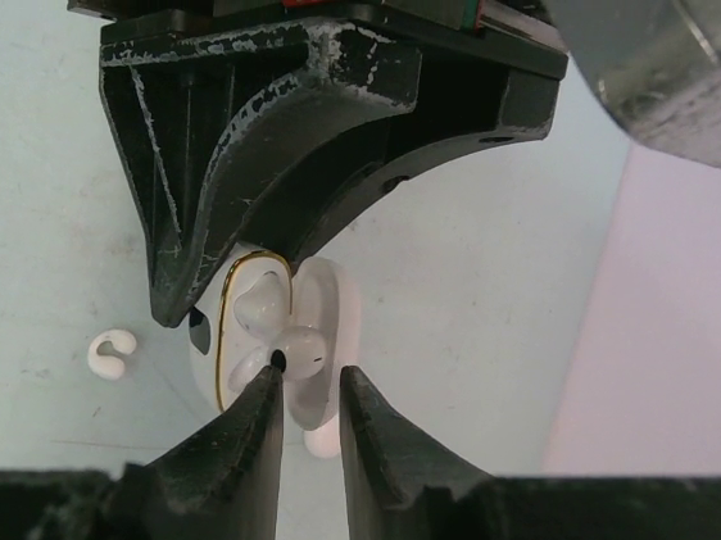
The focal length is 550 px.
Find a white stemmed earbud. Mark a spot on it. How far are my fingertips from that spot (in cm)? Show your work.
Where the fingertips would meet: at (308, 375), depth ~ 14.9 cm
White stemmed earbud: at (108, 364), depth ~ 29.8 cm
Ahead = object depth - fingertip depth = 29.8 - 14.9 = 14.9 cm
Right of the fingertips ~ -10.9 cm
Down from the fingertips ~ 1.3 cm
Straight-line distance = sqrt(ahead**2 + right**2 + down**2) = sqrt(14.9**2 + (-10.9)**2 + 1.3**2) = 18.5 cm
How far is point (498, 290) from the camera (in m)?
0.56
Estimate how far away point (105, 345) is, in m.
0.30
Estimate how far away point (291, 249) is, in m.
0.16
